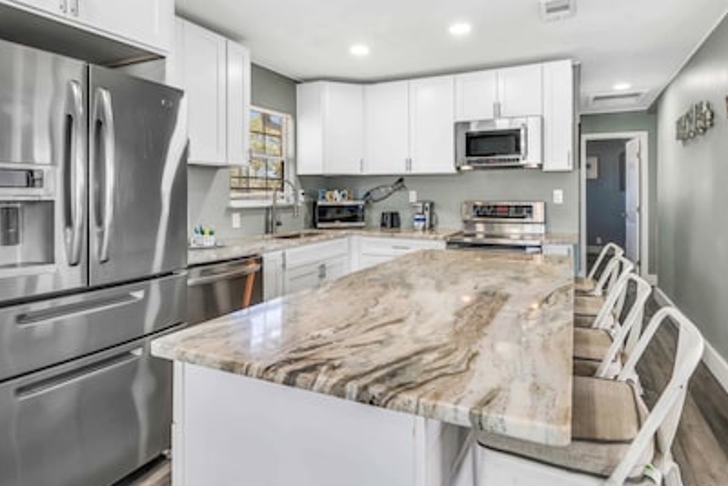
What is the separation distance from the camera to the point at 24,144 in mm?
1617

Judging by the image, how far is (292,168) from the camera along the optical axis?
14.0 ft

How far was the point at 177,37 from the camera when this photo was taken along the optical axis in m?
2.66

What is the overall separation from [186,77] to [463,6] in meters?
1.75

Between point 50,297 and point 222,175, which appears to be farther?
point 222,175

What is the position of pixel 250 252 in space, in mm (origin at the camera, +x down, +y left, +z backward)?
(37, 690, -2908)

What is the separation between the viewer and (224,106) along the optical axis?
3.06 meters

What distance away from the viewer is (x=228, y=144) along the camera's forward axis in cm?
312

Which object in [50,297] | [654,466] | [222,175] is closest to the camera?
[654,466]

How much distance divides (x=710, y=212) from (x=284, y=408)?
3.30 m

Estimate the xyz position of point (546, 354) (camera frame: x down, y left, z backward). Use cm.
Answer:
(27, -46, -109)

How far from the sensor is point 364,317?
4.59ft

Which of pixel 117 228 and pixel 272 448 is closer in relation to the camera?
pixel 272 448

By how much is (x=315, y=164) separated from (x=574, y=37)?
247cm

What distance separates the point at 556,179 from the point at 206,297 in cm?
311

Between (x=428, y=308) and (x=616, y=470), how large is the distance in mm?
701

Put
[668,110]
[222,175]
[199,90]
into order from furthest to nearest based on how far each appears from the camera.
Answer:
[668,110]
[222,175]
[199,90]

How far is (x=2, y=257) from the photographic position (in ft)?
5.34

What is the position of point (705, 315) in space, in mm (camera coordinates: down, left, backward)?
(538, -2578, -3174)

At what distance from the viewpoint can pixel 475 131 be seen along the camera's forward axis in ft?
12.2

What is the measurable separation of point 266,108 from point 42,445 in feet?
9.51

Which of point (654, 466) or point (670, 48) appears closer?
point (654, 466)

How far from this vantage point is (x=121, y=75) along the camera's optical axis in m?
1.87
